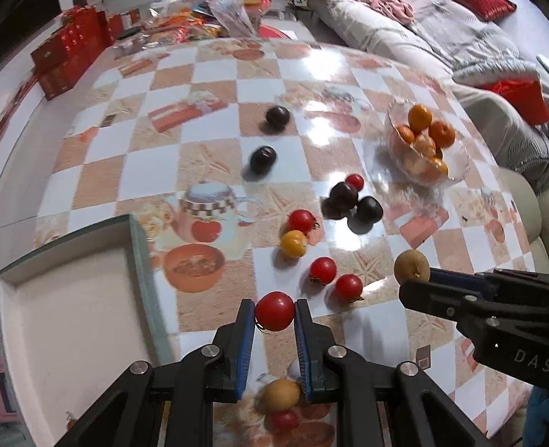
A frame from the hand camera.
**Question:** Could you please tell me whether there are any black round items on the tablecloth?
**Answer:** Yes, there are several black round items on the tablecloth.

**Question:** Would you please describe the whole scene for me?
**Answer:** A black gripper is reaching over a table covered with a checked cloth printed with cups and other designs. Small round red, orange and black items are scattered across it, with a clear bowl of orange and brownish ones at the right and a white tray with a grey rim at the lower left. Cushions and patterned fabrics can be seen in the background.

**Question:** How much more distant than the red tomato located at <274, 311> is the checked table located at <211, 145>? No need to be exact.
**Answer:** ~5 in.

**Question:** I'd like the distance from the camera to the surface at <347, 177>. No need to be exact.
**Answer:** ~9 in.

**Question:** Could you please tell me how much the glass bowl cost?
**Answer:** Sorry, the photo can't show its price.

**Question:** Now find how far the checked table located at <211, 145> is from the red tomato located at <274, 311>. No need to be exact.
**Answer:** ~7 in.

